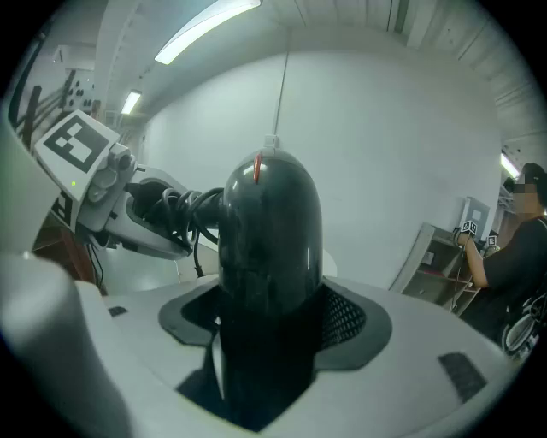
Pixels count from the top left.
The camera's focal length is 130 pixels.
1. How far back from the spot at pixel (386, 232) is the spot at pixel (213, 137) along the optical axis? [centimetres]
about 42.0cm
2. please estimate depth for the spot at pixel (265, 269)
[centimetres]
about 7.6cm
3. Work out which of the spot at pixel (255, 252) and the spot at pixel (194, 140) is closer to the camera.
the spot at pixel (255, 252)
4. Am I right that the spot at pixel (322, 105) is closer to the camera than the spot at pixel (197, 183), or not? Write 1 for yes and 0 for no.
1
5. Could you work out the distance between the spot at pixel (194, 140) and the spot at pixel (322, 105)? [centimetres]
about 132.7cm
